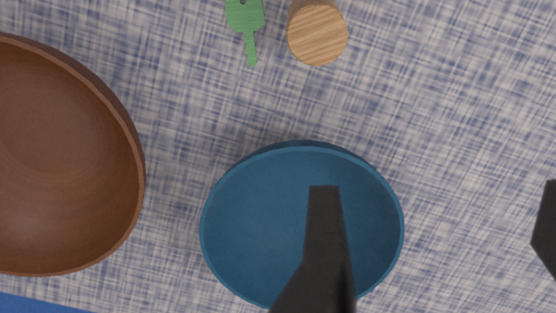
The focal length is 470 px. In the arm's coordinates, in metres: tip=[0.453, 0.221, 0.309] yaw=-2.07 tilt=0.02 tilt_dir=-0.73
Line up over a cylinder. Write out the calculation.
Cylinder: pixel (315, 29)
Where the gripper would land: (340, 18)
Error right in the picture ≈ -0.019 m
Error up in the picture ≈ 0.004 m
Picture right, in the arm's axes = (cos(yaw), sin(yaw)) = (cos(-2.07), sin(-2.07)) = (-0.479, -0.878)
Picture up, in the arm's axes = (-sin(yaw), cos(yaw)) = (0.878, -0.479)
Move = error right × picture right + error up × picture up = -0.019 × (-0.479, -0.878) + 0.004 × (0.878, -0.479) = (0.013, 0.015) m
Target = tip + move = (0.453, 0.221) + (0.013, 0.015) = (0.466, 0.236) m
Distance to move = √(0.013² + 0.015²) = 0.01985 m
Already lined up (within 0.02 m)? 0.01985 < 0.02, so yes
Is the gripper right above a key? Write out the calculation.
Key: pixel (245, 19)
Where the gripper would land: (340, 18)
Error right in the picture ≈ -0.061 m
Error up in the picture ≈ 0.002 m
Picture right, in the arm's axes = (cos(yaw), sin(yaw)) = (cos(-2.07), sin(-2.07)) = (-0.479, -0.878)
Picture up, in the arm's axes = (-sin(yaw), cos(yaw)) = (0.878, -0.479)
Move = error right × picture right + error up × picture up = -0.061 × (-0.479, -0.878) + 0.002 × (0.878, -0.479) = (0.031, 0.053) m
Target = tip + move = (0.453, 0.221) + (0.031, 0.053) = (0.484, 0.274) m
Distance to move = √(0.031² + 0.053²) = 0.061 m
Lined up (within 0.02 m)? 0.061 ≥ 0.02, so no
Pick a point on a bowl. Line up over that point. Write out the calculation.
Bowl: pixel (274, 212)
Where the gripper would land: (340, 18)
Error right in the picture ≈ -0.050 m
Error up in the picture ≈ -0.146 m
Picture right, in the arm's axes = (cos(yaw), sin(yaw)) = (cos(-2.07), sin(-2.07)) = (-0.479, -0.878)
Picture up, in the arm's axes = (-sin(yaw), cos(yaw)) = (0.878, -0.479)
Move = error right × picture right + error up × picture up = -0.050 × (-0.479, -0.878) + (-0.146) × (0.878, -0.479) = (-0.104, 0.114) m
Target = tip + move = (0.453, 0.221) + (-0.104, 0.114) = (0.349, 0.335) m
Distance to move = √((-0.104)² + 0.114²) = 0.154 m
Already lined up (within 0.02 m)? 0.154 ≥ 0.02, so no
